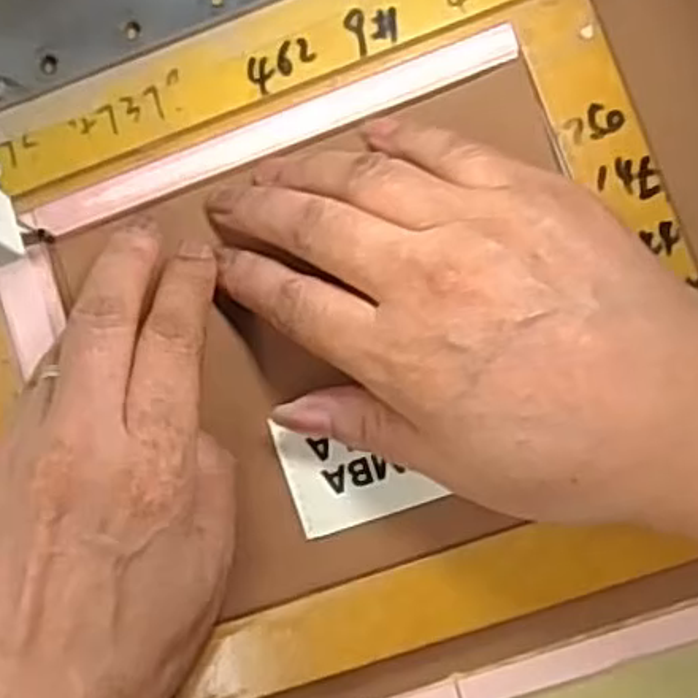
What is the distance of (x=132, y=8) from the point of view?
0.31 m

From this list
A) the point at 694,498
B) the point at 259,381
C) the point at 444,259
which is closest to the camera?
the point at 694,498

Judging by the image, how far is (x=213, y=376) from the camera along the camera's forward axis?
30.1cm

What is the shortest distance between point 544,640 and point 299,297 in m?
0.13

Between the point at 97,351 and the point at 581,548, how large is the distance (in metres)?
0.15

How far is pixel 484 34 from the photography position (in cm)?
29.8

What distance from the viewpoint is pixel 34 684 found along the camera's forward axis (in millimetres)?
246

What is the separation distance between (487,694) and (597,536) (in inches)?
2.34

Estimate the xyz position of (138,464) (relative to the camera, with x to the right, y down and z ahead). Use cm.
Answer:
(-5.7, 3.1, 25.3)

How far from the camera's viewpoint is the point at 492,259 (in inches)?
9.72

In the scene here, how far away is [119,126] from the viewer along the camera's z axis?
307 mm

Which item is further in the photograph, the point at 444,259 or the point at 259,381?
the point at 259,381

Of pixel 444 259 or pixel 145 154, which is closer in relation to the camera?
pixel 444 259

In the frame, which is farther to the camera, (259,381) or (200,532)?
(259,381)

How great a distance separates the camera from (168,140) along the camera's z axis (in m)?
0.31

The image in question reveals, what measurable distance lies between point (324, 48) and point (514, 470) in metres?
0.15

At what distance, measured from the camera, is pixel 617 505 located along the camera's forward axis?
23.9 cm

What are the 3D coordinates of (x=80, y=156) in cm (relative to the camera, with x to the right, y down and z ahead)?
(-8.9, -6.4, 31.0)

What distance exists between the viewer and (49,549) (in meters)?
0.25

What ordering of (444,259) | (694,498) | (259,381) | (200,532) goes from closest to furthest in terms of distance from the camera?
(694,498), (444,259), (200,532), (259,381)

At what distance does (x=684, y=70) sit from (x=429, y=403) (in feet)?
0.46

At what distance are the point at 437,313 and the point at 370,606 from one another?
0.323 ft

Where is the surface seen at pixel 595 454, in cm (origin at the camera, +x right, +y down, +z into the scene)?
(6.3, 2.7, 23.7)
